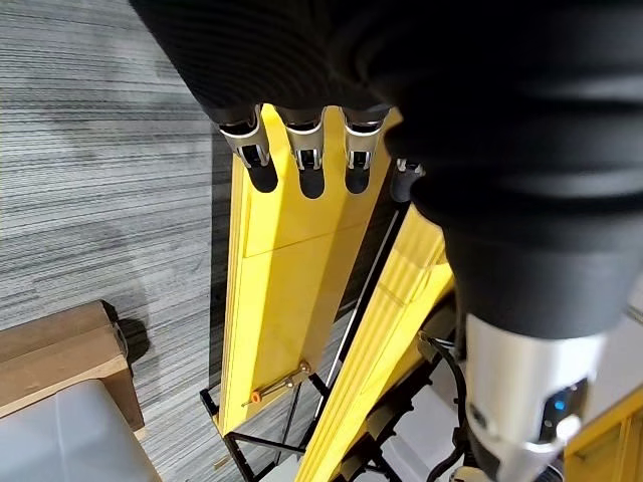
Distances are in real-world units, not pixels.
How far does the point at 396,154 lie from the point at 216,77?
0.051m

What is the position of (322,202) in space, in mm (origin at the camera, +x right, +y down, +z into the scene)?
(-14, -128, 704)

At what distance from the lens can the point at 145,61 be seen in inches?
20.02

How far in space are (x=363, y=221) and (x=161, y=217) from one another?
1.656 ft

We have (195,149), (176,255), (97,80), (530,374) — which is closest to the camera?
(530,374)

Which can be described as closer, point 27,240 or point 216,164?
point 27,240

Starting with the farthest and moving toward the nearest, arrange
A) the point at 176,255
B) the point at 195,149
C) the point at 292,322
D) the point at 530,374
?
the point at 292,322, the point at 176,255, the point at 195,149, the point at 530,374

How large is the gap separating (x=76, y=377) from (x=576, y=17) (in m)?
0.707

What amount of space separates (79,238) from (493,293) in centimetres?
72.3

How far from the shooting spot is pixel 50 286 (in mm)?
597

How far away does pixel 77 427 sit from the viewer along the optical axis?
0.479 meters

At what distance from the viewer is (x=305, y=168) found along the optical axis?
17.8 cm

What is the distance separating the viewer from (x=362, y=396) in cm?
47.3

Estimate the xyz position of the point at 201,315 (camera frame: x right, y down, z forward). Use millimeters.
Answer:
(-366, 164, 913)

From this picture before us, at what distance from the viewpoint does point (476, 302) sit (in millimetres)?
65

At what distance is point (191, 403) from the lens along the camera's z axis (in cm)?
112.2

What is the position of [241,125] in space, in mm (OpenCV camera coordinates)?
(-34, -53, 125)

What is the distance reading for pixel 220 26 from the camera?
6.5 centimetres

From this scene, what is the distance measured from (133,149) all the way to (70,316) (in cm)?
35.7

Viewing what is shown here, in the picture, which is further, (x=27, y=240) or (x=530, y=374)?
(x=27, y=240)

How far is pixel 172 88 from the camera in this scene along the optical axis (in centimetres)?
55.5

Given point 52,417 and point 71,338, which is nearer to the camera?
point 52,417

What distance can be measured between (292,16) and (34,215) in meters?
0.669
